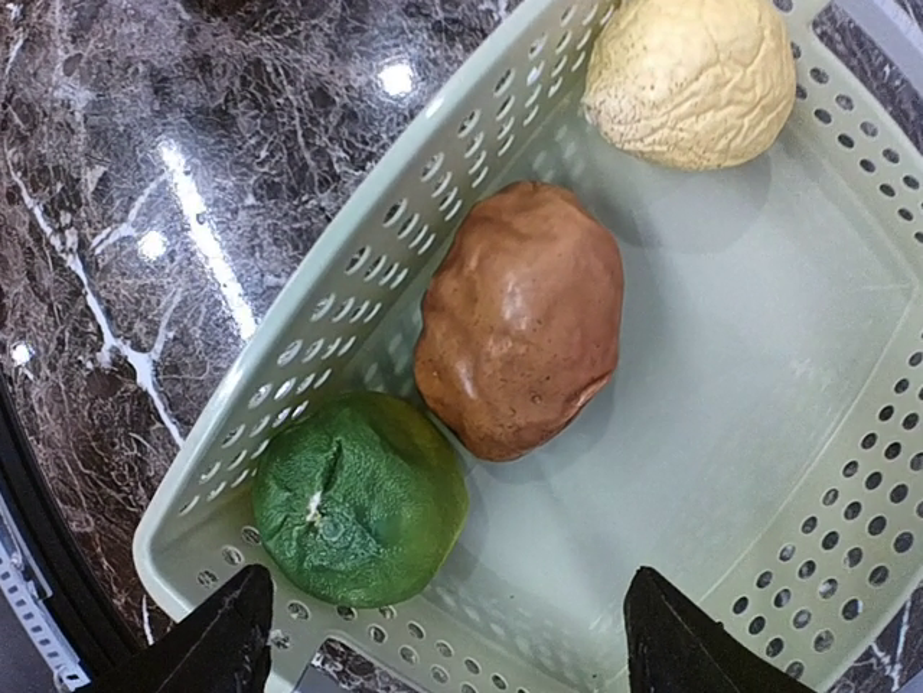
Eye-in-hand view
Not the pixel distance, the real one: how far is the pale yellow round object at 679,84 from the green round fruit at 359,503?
15.1 cm.

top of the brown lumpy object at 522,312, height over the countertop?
6.1 cm.

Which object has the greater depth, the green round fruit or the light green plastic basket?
The light green plastic basket.

